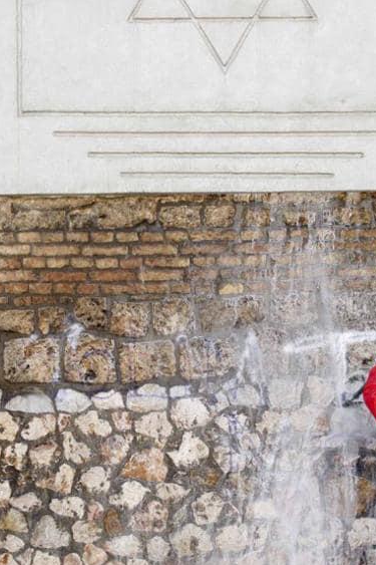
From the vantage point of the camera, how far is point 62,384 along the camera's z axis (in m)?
4.89

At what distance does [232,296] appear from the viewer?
16.0 feet

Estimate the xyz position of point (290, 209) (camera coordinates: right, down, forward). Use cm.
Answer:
(56, -40, 491)

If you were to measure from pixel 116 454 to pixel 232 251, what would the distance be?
4.19ft

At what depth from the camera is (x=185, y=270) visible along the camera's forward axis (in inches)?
193

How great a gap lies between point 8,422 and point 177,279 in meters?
1.22

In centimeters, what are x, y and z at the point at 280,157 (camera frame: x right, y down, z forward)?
(51, -69, 498)

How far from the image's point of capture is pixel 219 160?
5.00 m

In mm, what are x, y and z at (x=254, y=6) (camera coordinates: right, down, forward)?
(371, -1530, 5081)

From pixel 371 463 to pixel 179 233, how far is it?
1632 millimetres

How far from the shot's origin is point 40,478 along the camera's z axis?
4.84m

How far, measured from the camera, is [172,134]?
5.03 metres

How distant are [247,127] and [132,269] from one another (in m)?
1.01

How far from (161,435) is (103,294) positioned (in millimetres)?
832

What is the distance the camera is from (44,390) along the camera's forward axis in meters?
4.89

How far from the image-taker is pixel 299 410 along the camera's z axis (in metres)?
4.79

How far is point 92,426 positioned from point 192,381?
0.59 m

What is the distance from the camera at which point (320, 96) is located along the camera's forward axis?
5022 mm
